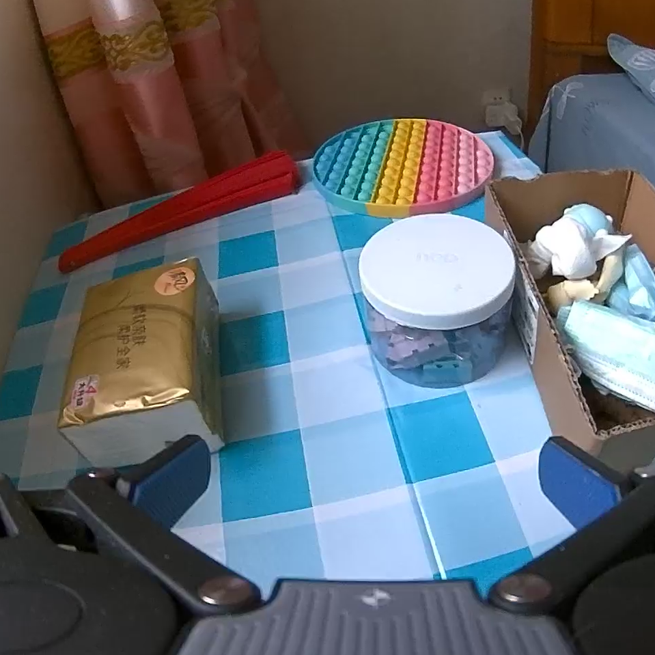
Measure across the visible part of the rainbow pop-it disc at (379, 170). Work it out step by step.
Real size ≈ 19.4 cm
Edges: (315, 179), (493, 155)
Apparent size = √((493 - 315)² + (179 - 155)²) = 180 px
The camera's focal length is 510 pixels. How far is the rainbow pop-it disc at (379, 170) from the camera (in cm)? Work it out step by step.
Distance from the camera = focal length × real size / apparent size = 510 × 19.4 / 180 = 55.0 cm
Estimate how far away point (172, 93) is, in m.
0.536
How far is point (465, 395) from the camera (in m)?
0.328
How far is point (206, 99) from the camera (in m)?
0.630
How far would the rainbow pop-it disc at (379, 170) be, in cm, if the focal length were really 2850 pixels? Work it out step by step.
Distance from the camera = focal length × real size / apparent size = 2850 × 19.4 / 180 = 307.2 cm
